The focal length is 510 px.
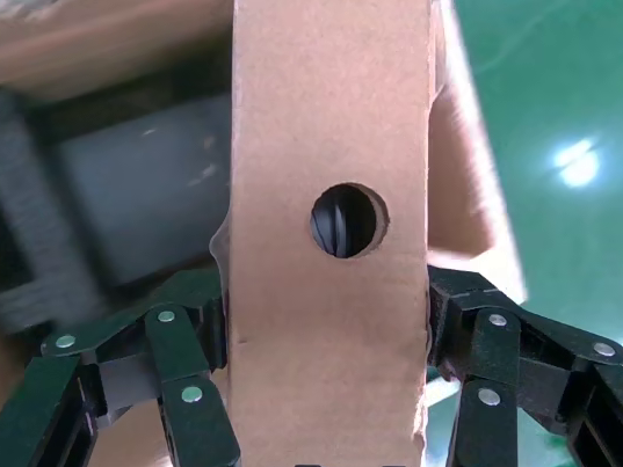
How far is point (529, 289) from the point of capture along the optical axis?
2.414 feet

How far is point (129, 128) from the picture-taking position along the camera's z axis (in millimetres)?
543

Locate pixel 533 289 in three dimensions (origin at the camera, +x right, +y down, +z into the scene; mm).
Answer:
(320, 81, 738)

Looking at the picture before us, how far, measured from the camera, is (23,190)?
1.380 ft

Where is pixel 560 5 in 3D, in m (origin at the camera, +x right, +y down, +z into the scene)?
(0.333, -0.306, 0.684)

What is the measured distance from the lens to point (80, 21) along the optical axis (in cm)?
33.7

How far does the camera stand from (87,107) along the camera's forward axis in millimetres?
539

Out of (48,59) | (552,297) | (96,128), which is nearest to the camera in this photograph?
(48,59)

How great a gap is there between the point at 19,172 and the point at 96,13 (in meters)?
0.162

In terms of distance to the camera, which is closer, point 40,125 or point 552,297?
point 40,125

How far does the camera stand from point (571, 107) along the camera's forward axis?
2.341 ft

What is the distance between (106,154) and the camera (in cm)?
53.7

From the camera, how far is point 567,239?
74.4 cm

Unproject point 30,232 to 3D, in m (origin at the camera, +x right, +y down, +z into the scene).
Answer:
(-0.241, -0.001, 0.426)

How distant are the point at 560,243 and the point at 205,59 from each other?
55.3cm

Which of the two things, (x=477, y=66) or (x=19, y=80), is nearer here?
(x=19, y=80)

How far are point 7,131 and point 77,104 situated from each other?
0.439 ft

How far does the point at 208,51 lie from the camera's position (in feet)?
1.801

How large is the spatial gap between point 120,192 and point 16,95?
0.152m

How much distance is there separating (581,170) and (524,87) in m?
0.155

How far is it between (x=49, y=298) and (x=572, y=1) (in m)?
0.734

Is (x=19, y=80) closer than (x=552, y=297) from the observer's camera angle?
Yes

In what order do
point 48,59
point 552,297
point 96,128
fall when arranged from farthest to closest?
point 552,297
point 96,128
point 48,59
